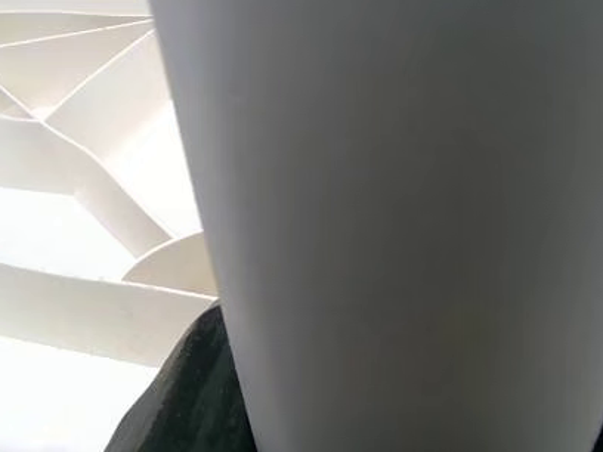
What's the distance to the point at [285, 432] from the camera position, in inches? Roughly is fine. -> The camera is 2 inches from the point at [285, 432].
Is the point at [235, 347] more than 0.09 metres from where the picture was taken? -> No.
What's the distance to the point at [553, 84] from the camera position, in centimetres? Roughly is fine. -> Approximately 4 centimetres.
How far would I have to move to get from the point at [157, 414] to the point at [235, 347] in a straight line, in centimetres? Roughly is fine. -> Roughly 1 centimetre.
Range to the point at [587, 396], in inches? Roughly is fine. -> 2 inches from the camera.
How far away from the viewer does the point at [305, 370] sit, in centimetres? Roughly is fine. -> It's 5 centimetres away.
